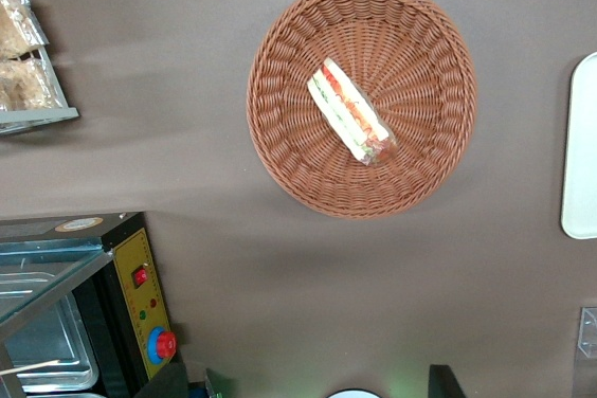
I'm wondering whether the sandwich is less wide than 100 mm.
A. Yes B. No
A.
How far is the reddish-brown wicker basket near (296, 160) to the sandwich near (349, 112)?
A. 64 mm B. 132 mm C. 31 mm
B.
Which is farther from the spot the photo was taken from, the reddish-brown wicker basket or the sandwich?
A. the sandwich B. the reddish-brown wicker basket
B.
